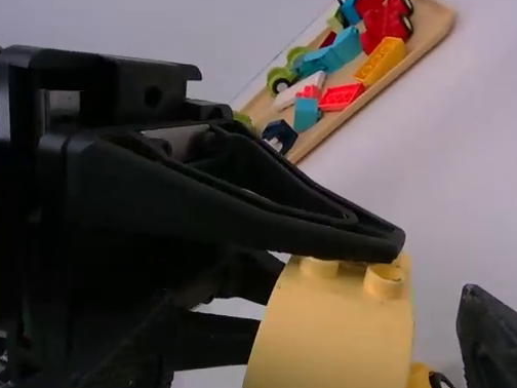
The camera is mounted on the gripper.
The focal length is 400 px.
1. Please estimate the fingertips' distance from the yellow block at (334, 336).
Approx. 12 millimeters.
